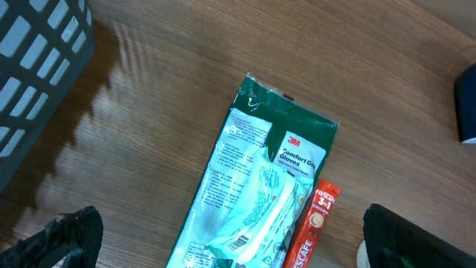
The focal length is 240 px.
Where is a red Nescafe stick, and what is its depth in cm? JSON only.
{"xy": [326, 193], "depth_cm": 30.2}
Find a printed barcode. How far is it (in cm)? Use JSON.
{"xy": [242, 240], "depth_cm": 24.0}
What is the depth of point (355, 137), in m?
0.333
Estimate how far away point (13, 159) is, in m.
0.229
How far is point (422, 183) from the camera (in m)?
0.345
